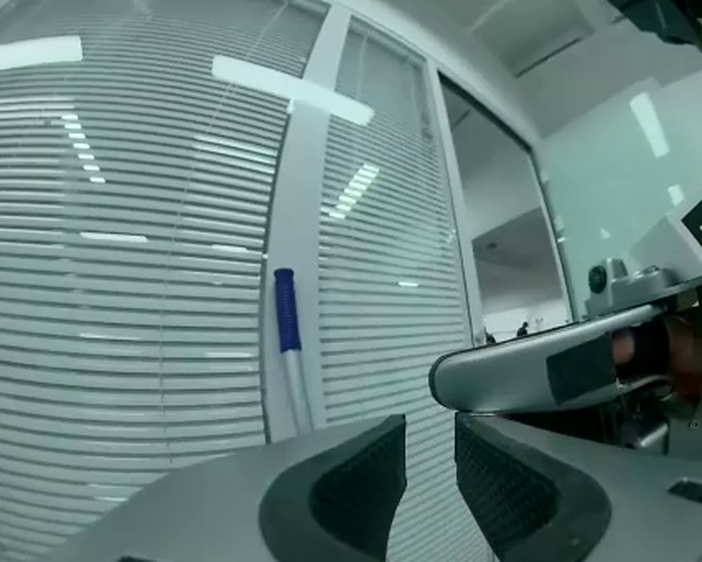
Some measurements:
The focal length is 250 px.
<question>Does the spot at (251, 378) sit beyond the 51 centimeters mark from the camera?</question>
<answer>No.</answer>
<question>The spot at (625, 287) and the spot at (559, 266): which is further from the camera?</question>
<answer>The spot at (559, 266), it's more distant.</answer>
<question>Need to know the nearer one: the spot at (457, 251) or the spot at (523, 121).</question>
<answer>The nearer one is the spot at (457, 251).</answer>
<question>what depth is the spot at (521, 404) at
Report lengths in centimeters.</question>
<answer>8 centimeters from the camera.</answer>
<question>Distance of the spot at (622, 114) from the lens (centimeters)?</question>
<answer>Somewhere near 69 centimeters.</answer>
